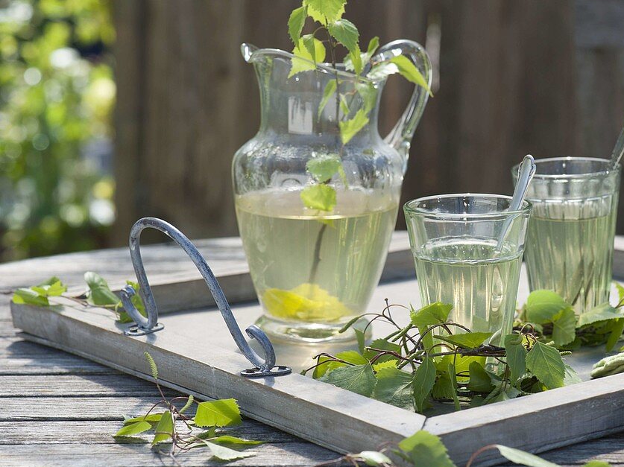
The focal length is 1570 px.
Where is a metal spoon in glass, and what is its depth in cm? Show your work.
Location: (518, 194)
Endpoints: (498, 251), (531, 156)
Apparent size = √((531 - 498)² + (251 - 156)²) = 101 px
Actual size ≈ 7.2 cm
Distance from the camera = focal length · actual size / apparent size = 1570 · 7.2 / 101 = 111.9 cm
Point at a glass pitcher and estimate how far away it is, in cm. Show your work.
Location: (344, 163)
Endpoints: (300, 340), (336, 65)
Apparent size = √((336 - 300)² + (340 - 65)²) = 277 px
Actual size ≈ 20.9 cm
Distance from the camera = focal length · actual size / apparent size = 1570 · 20.9 / 277 = 118.5 cm
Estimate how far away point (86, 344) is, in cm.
118.9
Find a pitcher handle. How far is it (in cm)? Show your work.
Location: (416, 99)
Endpoints: (406, 170), (409, 40)
Apparent size = √((409 - 406)² + (170 - 40)²) = 130 px
Actual size ≈ 10.3 cm
Distance from the camera = focal length · actual size / apparent size = 1570 · 10.3 / 130 = 124.4 cm
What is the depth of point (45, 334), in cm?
123.4
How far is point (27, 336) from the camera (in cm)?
125.3
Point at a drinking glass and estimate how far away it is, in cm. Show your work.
Location: (572, 228)
Endpoints: (573, 157), (575, 310)
Apparent size = √((575 - 573)² + (310 - 157)²) = 153 px
Actual size ≈ 11.8 cm
Distance from the camera = focal length · actual size / apparent size = 1570 · 11.8 / 153 = 121.1 cm
